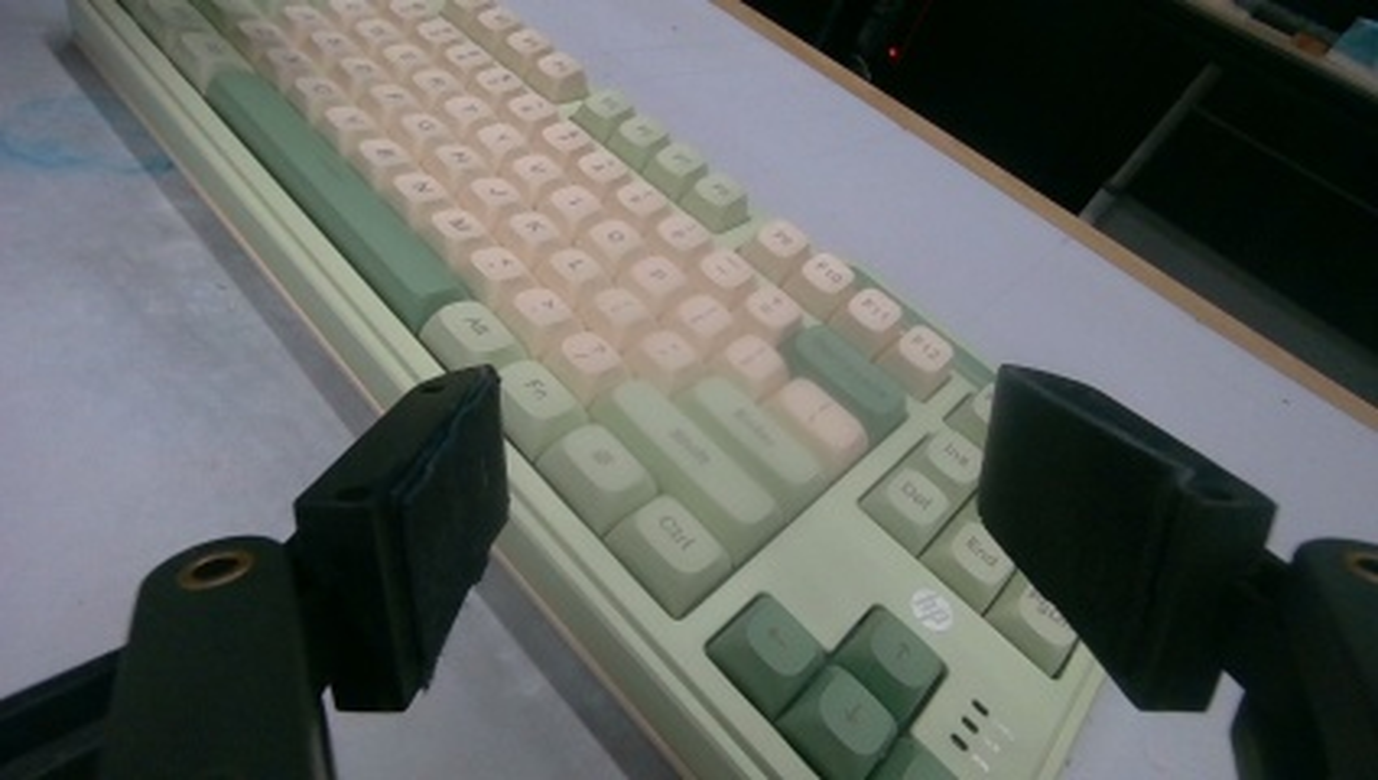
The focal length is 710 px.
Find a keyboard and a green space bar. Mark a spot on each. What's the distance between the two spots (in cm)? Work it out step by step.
Keyboard: pixel (476, 212), depth: about 20.6 cm
Green space bar: pixel (388, 255), depth: about 17.9 cm
Difference across the image: about 2.3 cm
Depth difference = 20.6 - 17.9 = 2.7 cm
Straight-line distance = sqrt(difference across the image^2 + depth difference^2) = sqrt(2.3^2 + 2.7^2) = 3.5 cm
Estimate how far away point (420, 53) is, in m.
0.25
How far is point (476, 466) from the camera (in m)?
0.09
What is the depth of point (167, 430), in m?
0.16
